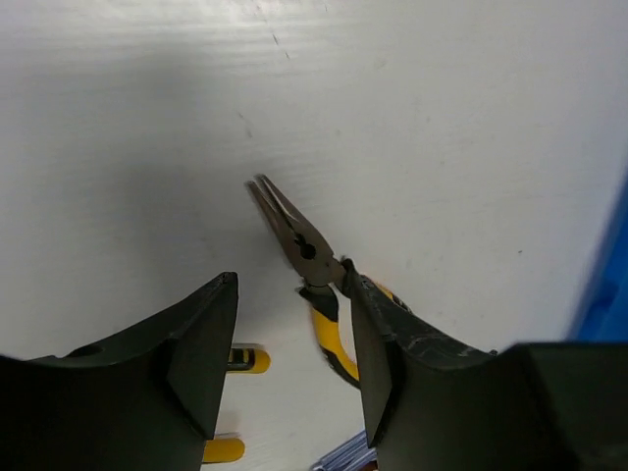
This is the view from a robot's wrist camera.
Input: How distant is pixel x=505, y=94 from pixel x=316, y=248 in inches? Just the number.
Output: 5.3
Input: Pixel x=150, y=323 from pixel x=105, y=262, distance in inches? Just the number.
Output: 4.0
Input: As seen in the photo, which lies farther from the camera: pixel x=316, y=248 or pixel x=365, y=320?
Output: pixel x=316, y=248
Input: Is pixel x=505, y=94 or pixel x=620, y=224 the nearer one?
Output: pixel x=505, y=94
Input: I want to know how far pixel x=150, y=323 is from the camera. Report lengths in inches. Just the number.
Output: 3.7
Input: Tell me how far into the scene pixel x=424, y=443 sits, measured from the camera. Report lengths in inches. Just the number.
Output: 2.4
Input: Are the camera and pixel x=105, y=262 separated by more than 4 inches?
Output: Yes.
